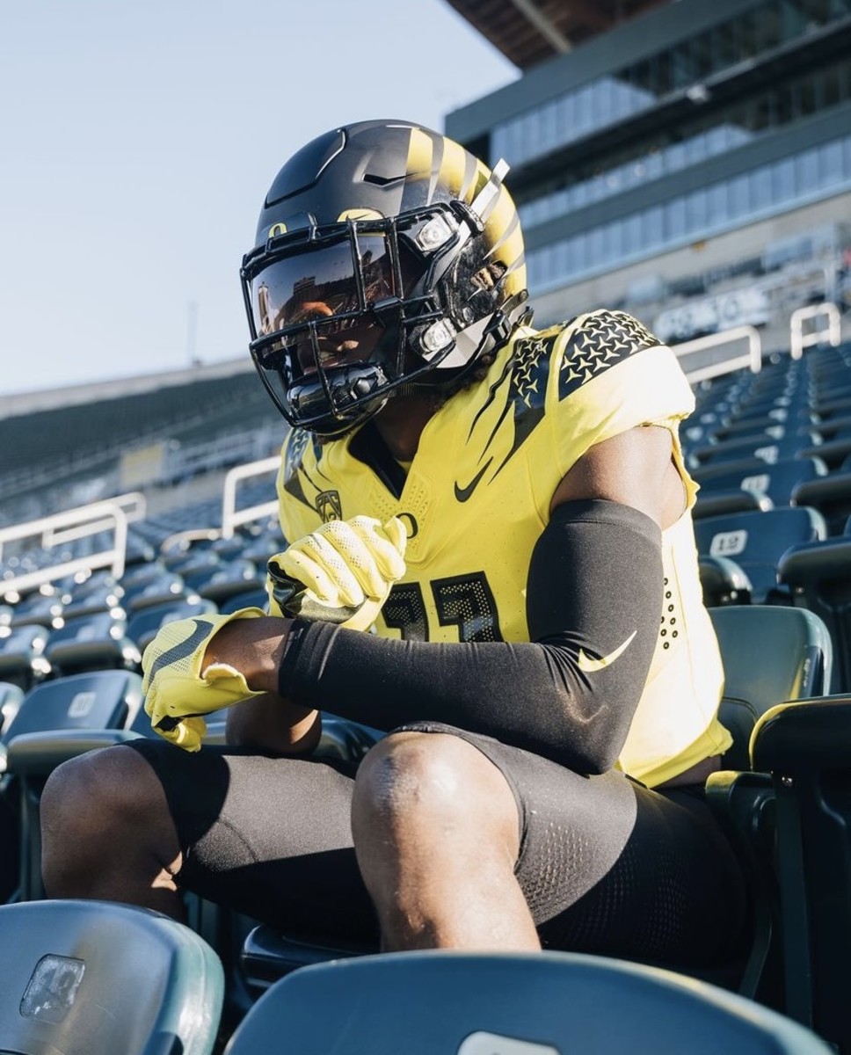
Would the football player make it through a 0.77 feet-wide passage?
Options: No | Yes
No
How far off is the black football helmet at x=380, y=272 from the football player at x=434, y=607? A rough figure will do.
1 foot.
Let me know whether the black football helmet exceeds 0.5 feet in width.
Options: No | Yes
Yes
Checking: how far is the yellow football jersey from my camera right now?
Options: 6 feet | 12 feet
6 feet
In this picture, how far from the camera is the football player?
Options: 11 feet | 6 feet
6 feet
Please report the distance between the lens and the black arm sleeve.
Options: 5 feet | 3 feet
5 feet
